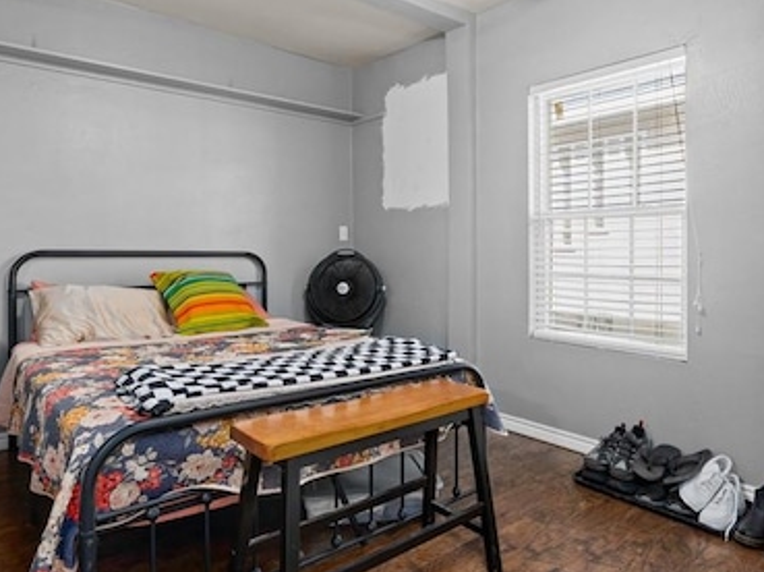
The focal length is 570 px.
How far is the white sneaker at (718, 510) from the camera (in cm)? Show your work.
Opposite edges: (737, 475), (706, 529)
True size parallel to the image plane ≈ 24.4 cm
Apparent size = √((737 - 706)² + (529 - 475)²) = 62 px
Depth = focal length × true size / apparent size = 570 × 24.4 / 62 = 224.3 cm
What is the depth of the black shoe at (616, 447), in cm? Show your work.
Opposite edges: (639, 421), (615, 479)
True size parallel to the image plane ≈ 28.8 cm
Apparent size = √((639 - 615)² + (479 - 421)²) = 63 px
Depth = focal length × true size / apparent size = 570 × 28.8 / 63 = 260.6 cm
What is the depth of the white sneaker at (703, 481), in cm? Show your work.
Opposite edges: (684, 505), (730, 459)
True size parallel to the image plane ≈ 26.7 cm
Apparent size = √((730 - 684)² + (505 - 459)²) = 65 px
Depth = focal length × true size / apparent size = 570 × 26.7 / 65 = 234.1 cm
